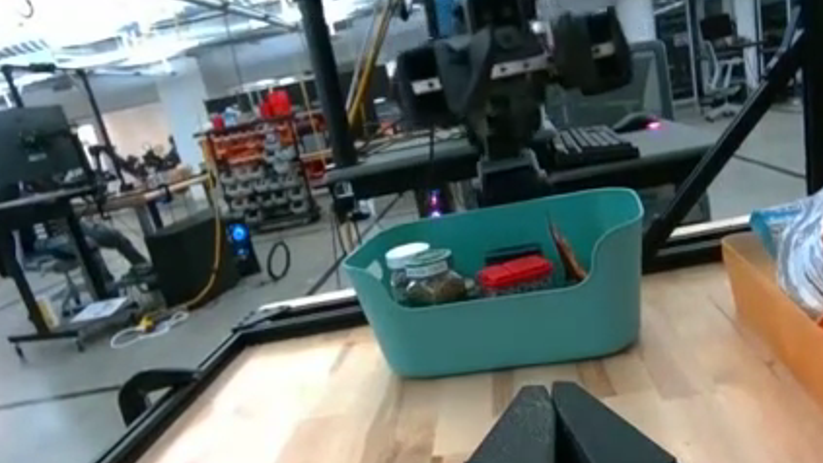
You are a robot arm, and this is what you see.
1. The teal bin @ <502, 314> to the jar @ <427, 279>, how far?
8.1 cm or so.
2. distance from camera to the jar @ <427, 279>?
Somewhere near 57.2 cm.
3. Does the teal bin @ <502, 314> have a width larger than 50 cm? Reply YES or NO.
NO
